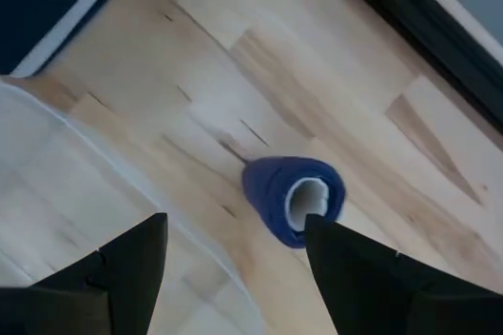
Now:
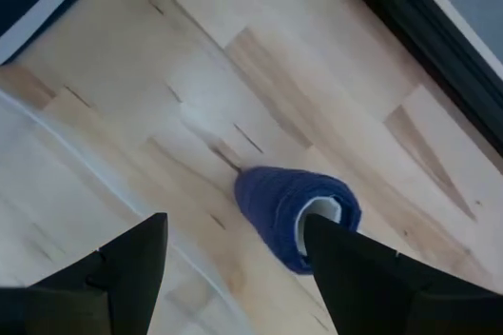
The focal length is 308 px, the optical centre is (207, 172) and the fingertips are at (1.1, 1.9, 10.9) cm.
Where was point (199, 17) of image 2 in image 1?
[204, 22]
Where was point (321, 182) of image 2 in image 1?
[309, 164]
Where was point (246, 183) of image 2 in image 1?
[253, 174]
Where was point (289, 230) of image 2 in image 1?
[280, 207]
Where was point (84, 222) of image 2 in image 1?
[106, 213]
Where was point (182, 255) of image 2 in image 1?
[193, 242]
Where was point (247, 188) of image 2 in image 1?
[254, 179]
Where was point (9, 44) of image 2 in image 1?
[39, 56]
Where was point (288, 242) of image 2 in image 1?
[279, 217]
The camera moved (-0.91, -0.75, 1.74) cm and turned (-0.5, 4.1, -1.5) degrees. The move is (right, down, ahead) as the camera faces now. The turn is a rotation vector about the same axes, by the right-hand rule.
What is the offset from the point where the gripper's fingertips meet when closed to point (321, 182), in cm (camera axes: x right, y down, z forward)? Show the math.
In image 1: (309, 164)
Lens distortion: small
With the camera's turn undone = (309, 164) rotated by (0.5, -4.1, 1.5) degrees = (285, 164)
Parallax in x = 285 − 321 = -36 px
Pixels from centre = 285 − 207 = 78 px
Depth = (focal length × move right − pixels from centre × move ahead) / parallax = (308 × (-0.91) − 78 × 1.74) / (-36) = (-280.28 − 135.72) / (-36) = -416 / (-36) = 11.6 cm
Right of the camera = (x − centre x) × depth / focal length = (321 − 207) × 11.6 / 308 = 4.3 cm
Down from the camera = (y − centre y) × depth / focal length = (182 − 172) × 11.6 / 308 = 0.4 cm
From the fingertips = (right, down, depth) − fingertips = (4.3, 0.4, 11.6) − (1.1, 1.9, 10.9) = (3.2, -1.5, 0.7) cm
Between the fingers? maybe
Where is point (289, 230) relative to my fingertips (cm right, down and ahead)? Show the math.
In image 1: (280, 207)
Lens distortion: small
With the camera's turn undone = (280, 207) rotated by (0.5, -4.1, 1.5) degrees = (256, 205)
Parallax in x = 256 − 289 = -33 px
Pixels from centre = 256 − 207 = 49 px
Depth = (focal length × move right − pixels from centre × move ahead) / parallax = (308 × (-0.91) − 49 × 1.74) / (-33) = (-280.28 − 85.26) / (-33) = -365.54 / (-33) = 11.1 cm
Right of the camera = (x − centre x) × depth / focal length = (289 − 207) × 11.1 / 308 = 3.0 cm
Down from the camera = (y − centre y) × depth / focal length = (230 − 172) × 11.1 / 308 = 2.1 cm
From the fingertips = (right, down, depth) − fingertips = (3.0, 2.1, 11.1) − (1.1, 1.9, 10.9) = (1.9, 0.2, 0.2) cm
Between the fingers? yes
